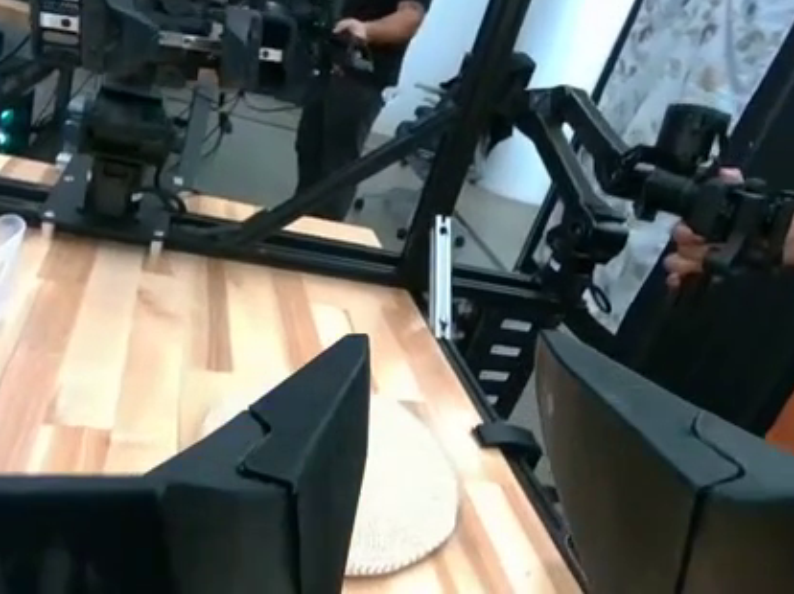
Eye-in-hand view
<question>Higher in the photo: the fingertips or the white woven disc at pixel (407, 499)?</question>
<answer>the fingertips</answer>
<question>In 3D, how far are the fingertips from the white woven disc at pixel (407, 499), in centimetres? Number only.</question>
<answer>37.9</answer>
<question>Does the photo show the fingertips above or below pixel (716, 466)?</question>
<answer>above</answer>
